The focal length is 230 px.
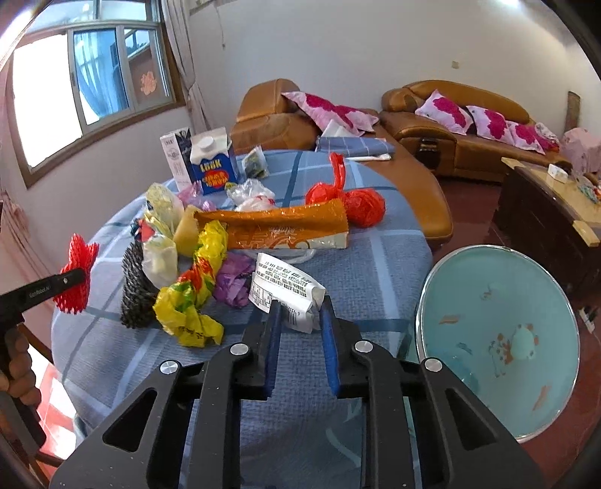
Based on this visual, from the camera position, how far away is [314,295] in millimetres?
114

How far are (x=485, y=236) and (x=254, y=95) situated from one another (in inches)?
67.87

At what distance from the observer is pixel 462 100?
1534mm

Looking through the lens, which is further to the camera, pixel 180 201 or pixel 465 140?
pixel 465 140

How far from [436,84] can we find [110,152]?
2948 mm

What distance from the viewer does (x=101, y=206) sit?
3.772 ft

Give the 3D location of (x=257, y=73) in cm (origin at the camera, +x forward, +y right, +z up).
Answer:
(198.9, -43.4, 188.6)

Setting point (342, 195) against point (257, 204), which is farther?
point (257, 204)

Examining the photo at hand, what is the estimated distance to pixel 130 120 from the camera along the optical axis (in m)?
1.29

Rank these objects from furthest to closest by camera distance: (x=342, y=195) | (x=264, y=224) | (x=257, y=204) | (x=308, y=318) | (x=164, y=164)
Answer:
(x=164, y=164) > (x=257, y=204) > (x=342, y=195) > (x=264, y=224) > (x=308, y=318)

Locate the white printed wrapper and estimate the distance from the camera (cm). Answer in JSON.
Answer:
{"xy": [287, 292], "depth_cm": 12.6}

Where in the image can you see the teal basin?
(499,338)

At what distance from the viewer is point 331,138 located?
113.3 centimetres

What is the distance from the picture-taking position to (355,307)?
0.17m

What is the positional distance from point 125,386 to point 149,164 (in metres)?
2.01

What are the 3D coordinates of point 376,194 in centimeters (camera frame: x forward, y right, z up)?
(23.2, 8.4, 5.6)

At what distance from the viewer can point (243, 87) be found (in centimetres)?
208.8

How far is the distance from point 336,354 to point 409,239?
0.594ft

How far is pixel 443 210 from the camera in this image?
28.04 inches
